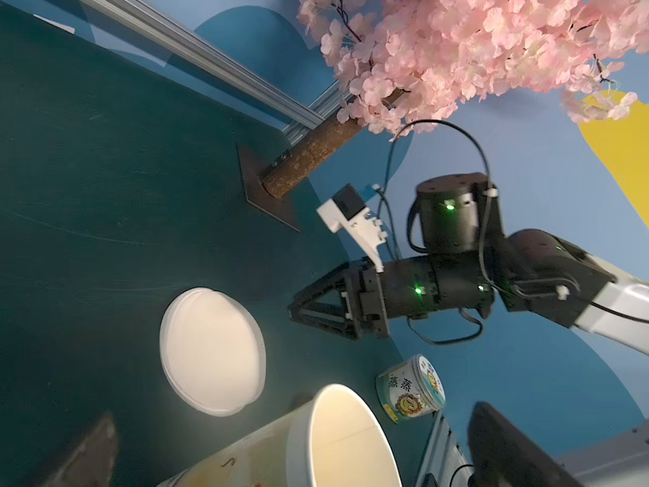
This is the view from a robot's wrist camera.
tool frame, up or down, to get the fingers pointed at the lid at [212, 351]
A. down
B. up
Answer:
A
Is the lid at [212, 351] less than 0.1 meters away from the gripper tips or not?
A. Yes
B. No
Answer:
B
